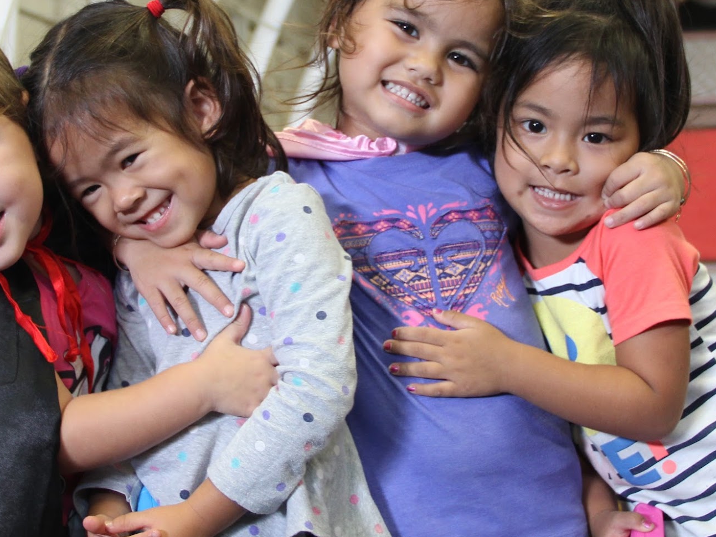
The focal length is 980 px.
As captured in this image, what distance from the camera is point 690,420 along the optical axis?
4.29 ft

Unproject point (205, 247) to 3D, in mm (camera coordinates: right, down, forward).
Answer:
(-185, -25, 1191)

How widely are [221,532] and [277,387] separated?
187 millimetres

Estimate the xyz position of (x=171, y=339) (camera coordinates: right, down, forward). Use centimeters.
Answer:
(-22, 9, 117)

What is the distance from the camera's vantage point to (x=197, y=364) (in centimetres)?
108

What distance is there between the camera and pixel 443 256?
1290 mm

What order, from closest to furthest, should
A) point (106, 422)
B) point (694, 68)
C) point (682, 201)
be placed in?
point (106, 422) → point (682, 201) → point (694, 68)

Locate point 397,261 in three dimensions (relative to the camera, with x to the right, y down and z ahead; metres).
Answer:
(0.05, -0.01, 1.28)

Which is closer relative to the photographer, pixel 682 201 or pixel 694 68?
pixel 682 201

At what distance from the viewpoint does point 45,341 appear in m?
1.09

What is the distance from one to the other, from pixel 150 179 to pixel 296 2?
16.2ft

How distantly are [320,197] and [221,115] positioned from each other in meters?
0.18

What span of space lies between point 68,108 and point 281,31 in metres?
4.35

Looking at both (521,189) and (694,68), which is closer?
(521,189)

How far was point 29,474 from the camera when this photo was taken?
40.7 inches

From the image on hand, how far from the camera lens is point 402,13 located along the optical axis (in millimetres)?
1315

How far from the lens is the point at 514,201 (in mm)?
1325

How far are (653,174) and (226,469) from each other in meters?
0.64

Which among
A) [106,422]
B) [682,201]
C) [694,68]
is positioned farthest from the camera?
[694,68]

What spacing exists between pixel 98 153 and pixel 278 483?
44 cm

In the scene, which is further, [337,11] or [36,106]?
[337,11]

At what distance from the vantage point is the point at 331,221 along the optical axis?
1.31 m

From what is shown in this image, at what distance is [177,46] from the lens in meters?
1.24
